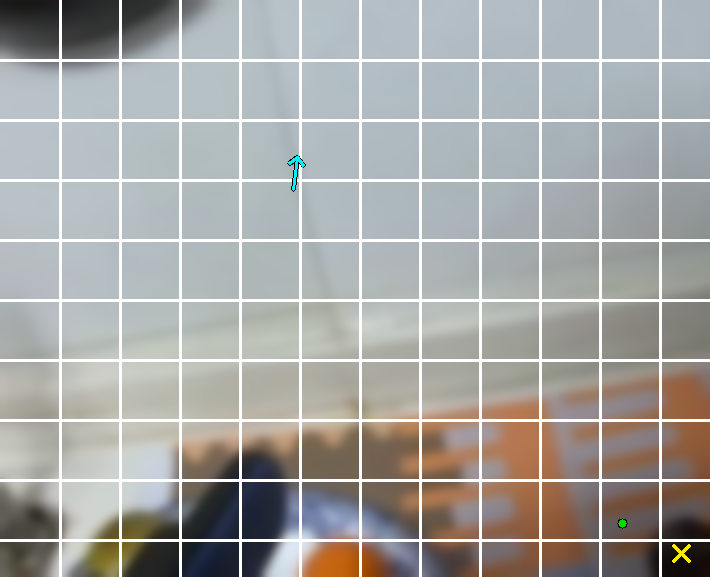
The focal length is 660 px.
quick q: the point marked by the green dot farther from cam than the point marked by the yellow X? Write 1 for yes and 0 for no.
1
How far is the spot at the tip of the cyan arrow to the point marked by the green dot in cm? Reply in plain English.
The 3D distance between the spot at the tip of the cyan arrow and the point marked by the green dot comes to 23.3 cm.
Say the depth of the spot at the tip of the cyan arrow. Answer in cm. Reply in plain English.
The spot at the tip of the cyan arrow has a depth from the camera of 32.4 cm.
